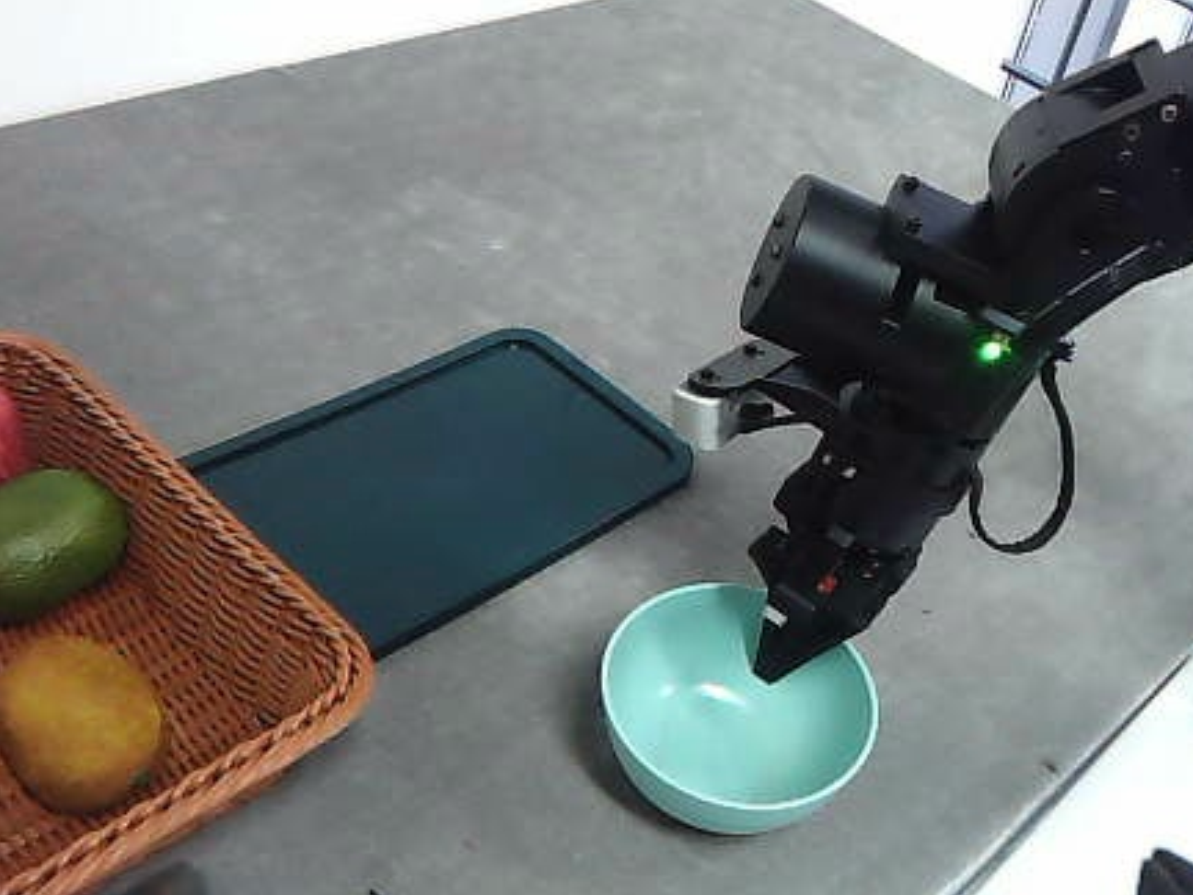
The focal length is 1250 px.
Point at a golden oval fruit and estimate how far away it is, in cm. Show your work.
Position in the image: (73, 716)
Edge pixels: (13, 658), (140, 785)
Size in pixels = √((140 − 13)² + (785 − 658)²) = 180 px
Physical size ≈ 6.8 cm
Distance = focal length × physical size ÷ size in pixels = 1250 × 6.8 ÷ 180 = 47.2 cm
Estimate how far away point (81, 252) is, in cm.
76.7
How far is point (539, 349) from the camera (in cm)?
76.6
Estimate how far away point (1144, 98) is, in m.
0.39
